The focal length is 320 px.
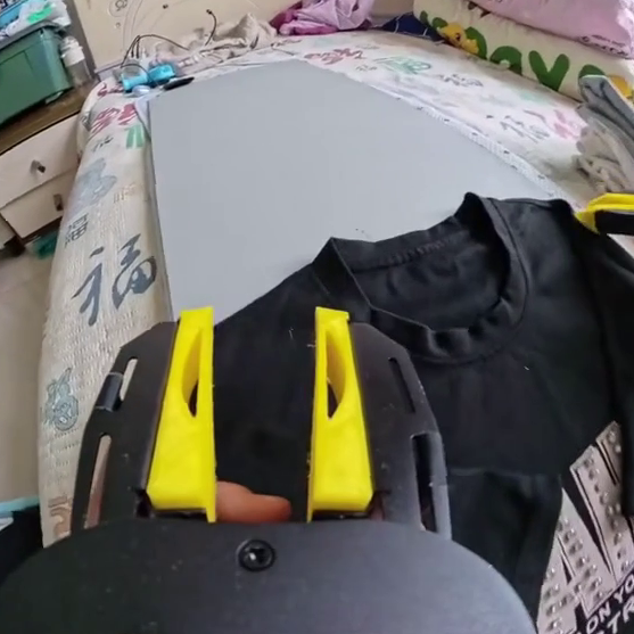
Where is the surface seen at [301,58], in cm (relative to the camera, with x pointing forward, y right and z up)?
(77.5, -1.8, 77.5)

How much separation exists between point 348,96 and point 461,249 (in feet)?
1.465

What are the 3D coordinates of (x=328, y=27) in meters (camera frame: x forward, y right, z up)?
(1.015, 0.102, 1.205)

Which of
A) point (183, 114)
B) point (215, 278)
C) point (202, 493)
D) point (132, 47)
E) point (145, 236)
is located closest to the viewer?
point (202, 493)

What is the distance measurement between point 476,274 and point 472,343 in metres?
0.066

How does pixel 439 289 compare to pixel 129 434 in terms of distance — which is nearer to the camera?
pixel 129 434

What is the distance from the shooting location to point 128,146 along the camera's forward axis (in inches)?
19.21

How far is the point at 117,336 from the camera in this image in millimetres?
258

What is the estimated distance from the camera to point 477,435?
181mm

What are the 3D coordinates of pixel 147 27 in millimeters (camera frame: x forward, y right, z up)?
(871, -661, 1231)

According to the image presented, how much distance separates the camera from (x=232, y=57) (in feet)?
2.828

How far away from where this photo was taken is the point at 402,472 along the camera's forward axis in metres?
0.069

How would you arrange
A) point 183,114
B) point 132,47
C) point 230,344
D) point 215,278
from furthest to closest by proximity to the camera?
1. point 132,47
2. point 183,114
3. point 215,278
4. point 230,344

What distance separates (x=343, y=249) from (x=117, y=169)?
1.466 feet

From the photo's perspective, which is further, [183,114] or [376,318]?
[183,114]

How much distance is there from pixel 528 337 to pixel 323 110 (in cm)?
47.1

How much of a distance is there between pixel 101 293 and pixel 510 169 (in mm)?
535

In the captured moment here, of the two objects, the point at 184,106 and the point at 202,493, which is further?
the point at 184,106

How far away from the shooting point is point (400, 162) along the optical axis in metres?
0.369

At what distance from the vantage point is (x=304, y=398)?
7.76 inches

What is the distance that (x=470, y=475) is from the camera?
0.535 ft

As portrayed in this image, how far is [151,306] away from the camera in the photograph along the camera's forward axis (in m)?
0.272

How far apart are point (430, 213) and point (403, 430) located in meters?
0.285
